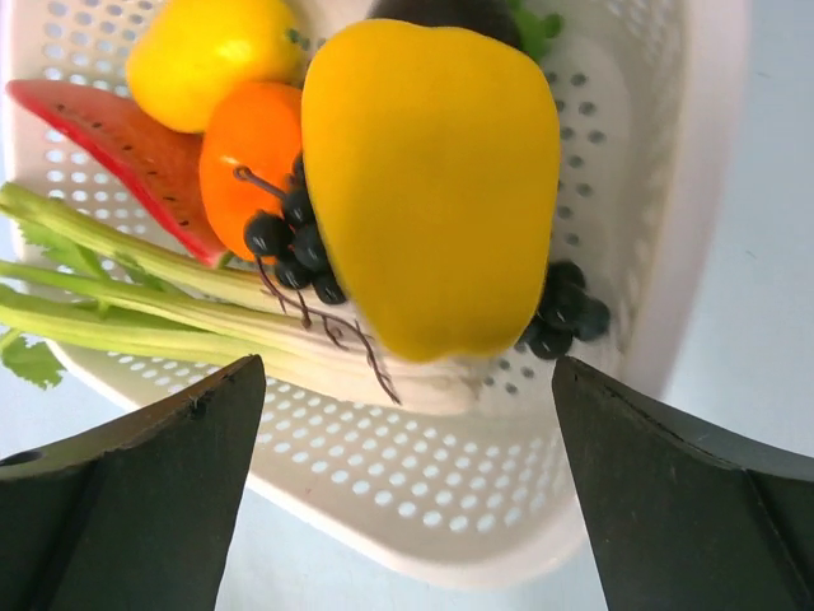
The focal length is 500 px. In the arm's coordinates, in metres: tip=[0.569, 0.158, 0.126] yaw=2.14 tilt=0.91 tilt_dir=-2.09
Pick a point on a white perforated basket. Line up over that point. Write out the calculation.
White perforated basket: pixel (420, 497)
Spot straight below the gripper: (425, 355)
Offset right in the picture ≈ -0.021 m
Offset up in the picture ≈ -0.068 m
Picture right, in the arm's axes = (cos(yaw), sin(yaw)) = (cos(2.14), sin(2.14)) = (-0.539, 0.842)
Picture up, in the arm's axes = (-sin(yaw), cos(yaw)) = (-0.842, -0.539)
Move = offset right × picture right + offset up × picture up = -0.021 × (-0.539, 0.842) + (-0.068) × (-0.842, -0.539) = (0.069, 0.019) m
New position = tip + move = (0.569, 0.158) + (0.069, 0.019) = (0.638, 0.177) m
Distance to move = √(0.069² + 0.019²) = 0.072 m
Lined up to begin with (within 0.02 m)? 0.072 ≥ 0.02, so no
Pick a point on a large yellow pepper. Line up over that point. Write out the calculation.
Large yellow pepper: pixel (433, 191)
Spot straight below the gripper: (425, 355)
Offset right in the picture ≈ 0.006 m
Offset up in the picture ≈ 0.050 m
Picture right, in the arm's axes = (cos(yaw), sin(yaw)) = (cos(2.14), sin(2.14)) = (-0.539, 0.842)
Picture up, in the arm's axes = (-sin(yaw), cos(yaw)) = (-0.842, -0.539)
Move = offset right × picture right + offset up × picture up = 0.006 × (-0.539, 0.842) + 0.050 × (-0.842, -0.539) = (-0.045, -0.022) m
New position = tip + move = (0.569, 0.158) + (-0.045, -0.022) = (0.524, 0.136) m
Distance to move = √((-0.045)² + (-0.022)²) = 0.050 m
Lined up to begin with (within 0.02 m)? 0.050 ≥ 0.02, so no
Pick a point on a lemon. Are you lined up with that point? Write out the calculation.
Lemon: pixel (204, 57)
Spot straight below the gripper: (425, 355)
Offset right in the picture ≈ -0.142 m
Offset up in the picture ≈ 0.127 m
Picture right, in the arm's axes = (cos(yaw), sin(yaw)) = (cos(2.14), sin(2.14)) = (-0.539, 0.842)
Picture up, in the arm's axes = (-sin(yaw), cos(yaw)) = (-0.842, -0.539)
Move = offset right × picture right + offset up × picture up = -0.142 × (-0.539, 0.842) + 0.127 × (-0.842, -0.539) = (-0.030, -0.188) m
New position = tip + move = (0.569, 0.158) + (-0.030, -0.188) = (0.539, -0.030) m
Distance to move = √((-0.030)² + (-0.188)²) = 0.190 m
Lined up (within 0.02 m)? 0.190 ≥ 0.02, so no
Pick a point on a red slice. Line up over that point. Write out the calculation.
Red slice: pixel (102, 126)
Spot straight below the gripper: (425, 355)
Offset right in the picture ≈ -0.220 m
Offset up in the picture ≈ 0.103 m
Picture right, in the arm's axes = (cos(yaw), sin(yaw)) = (cos(2.14), sin(2.14)) = (-0.539, 0.842)
Picture up, in the arm's axes = (-sin(yaw), cos(yaw)) = (-0.842, -0.539)
Move = offset right × picture right + offset up × picture up = -0.220 × (-0.539, 0.842) + 0.103 × (-0.842, -0.539) = (0.032, -0.241) m
New position = tip + move = (0.569, 0.158) + (0.032, -0.241) = (0.601, -0.083) m
Distance to move = √(0.032² + (-0.241)²) = 0.243 m
Lined up to begin with (within 0.02 m)? 0.243 ≥ 0.02, so no
